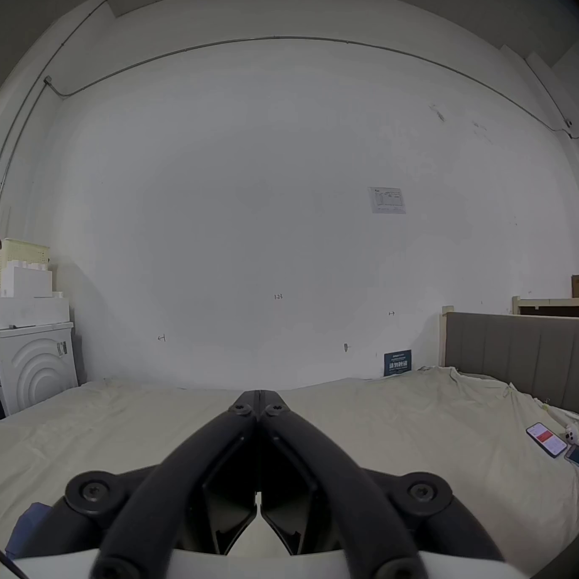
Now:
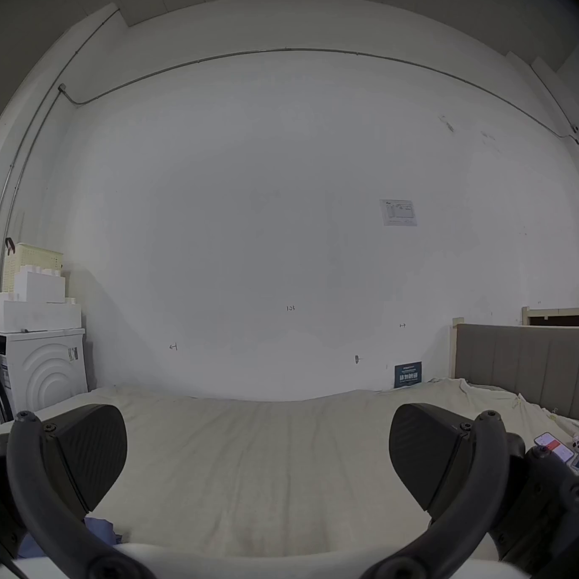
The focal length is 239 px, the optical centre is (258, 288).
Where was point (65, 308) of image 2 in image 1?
[52, 302]
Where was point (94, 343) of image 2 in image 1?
[83, 337]
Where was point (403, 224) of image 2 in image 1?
[392, 212]
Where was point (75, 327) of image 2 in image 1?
[63, 321]
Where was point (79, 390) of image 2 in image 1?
[69, 385]
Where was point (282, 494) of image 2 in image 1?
hidden
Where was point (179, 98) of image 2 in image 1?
[166, 87]
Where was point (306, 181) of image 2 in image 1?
[293, 169]
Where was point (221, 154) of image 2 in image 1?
[207, 142]
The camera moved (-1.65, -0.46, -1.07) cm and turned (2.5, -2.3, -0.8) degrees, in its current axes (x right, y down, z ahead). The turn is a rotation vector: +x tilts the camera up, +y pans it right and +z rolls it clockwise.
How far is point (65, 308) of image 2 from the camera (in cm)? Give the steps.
Same point in image 1: (52, 302)
Lens distortion: too large to triangulate
Depth ≈ 110.7 cm
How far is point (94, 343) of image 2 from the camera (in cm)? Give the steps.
Same point in image 1: (83, 337)
Lens distortion: too large to triangulate
Depth ≈ 129.9 cm
